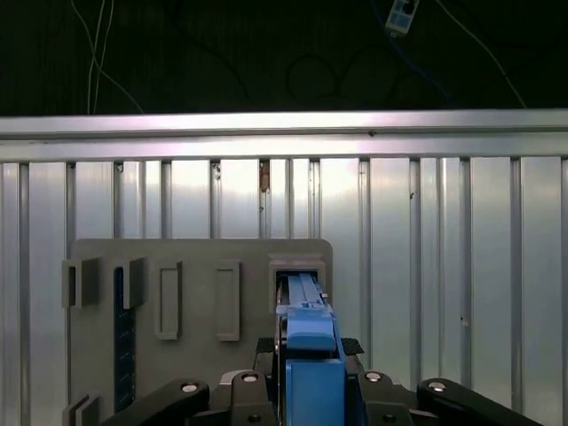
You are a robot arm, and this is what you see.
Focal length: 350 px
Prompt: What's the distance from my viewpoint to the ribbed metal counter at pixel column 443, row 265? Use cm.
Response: 28

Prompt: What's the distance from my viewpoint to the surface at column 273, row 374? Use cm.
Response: 13

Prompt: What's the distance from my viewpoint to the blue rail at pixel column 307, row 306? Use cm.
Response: 16

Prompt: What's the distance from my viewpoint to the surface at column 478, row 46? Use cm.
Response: 110

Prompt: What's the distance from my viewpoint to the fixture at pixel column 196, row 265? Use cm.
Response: 27

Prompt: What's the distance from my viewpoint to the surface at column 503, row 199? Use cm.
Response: 28

